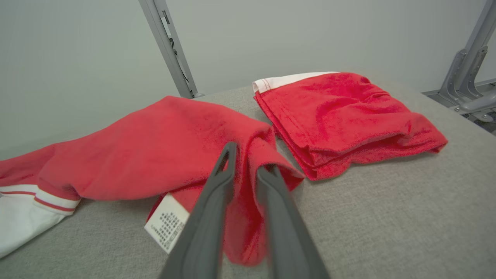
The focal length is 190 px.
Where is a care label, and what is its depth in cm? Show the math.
Position in the image: (164, 226)
Edges: (155, 241), (180, 204)
Size in pixels = √((180 - 155)² + (241 - 204)²) = 45 px
True size ≈ 2.9 cm
Distance from the camera = focal length × true size / size in pixels = 190 × 2.9 / 45 = 12.2 cm
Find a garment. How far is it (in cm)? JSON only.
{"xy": [147, 158], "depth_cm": 15.5}
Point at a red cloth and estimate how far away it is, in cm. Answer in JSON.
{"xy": [343, 124], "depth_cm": 19.1}
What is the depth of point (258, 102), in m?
0.25
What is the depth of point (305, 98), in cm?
22.8
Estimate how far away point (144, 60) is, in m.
0.57
